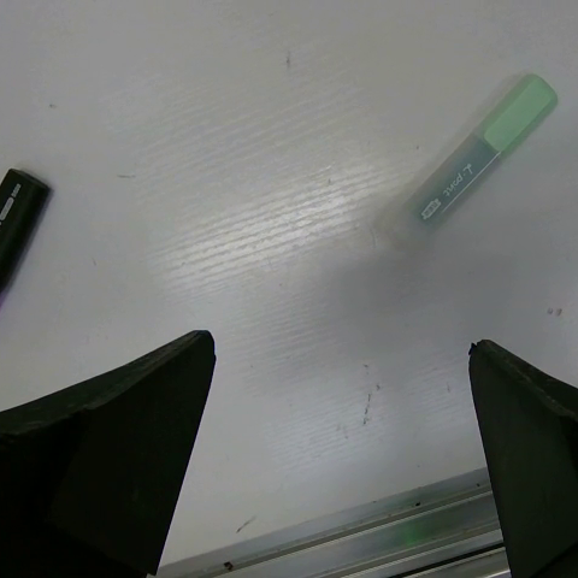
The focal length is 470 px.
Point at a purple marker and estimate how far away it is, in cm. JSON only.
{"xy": [11, 217], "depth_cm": 27.1}
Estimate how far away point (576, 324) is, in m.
0.282
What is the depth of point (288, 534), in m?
0.316
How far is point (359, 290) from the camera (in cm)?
28.3
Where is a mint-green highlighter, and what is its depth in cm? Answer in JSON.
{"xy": [530, 101], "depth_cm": 25.1}
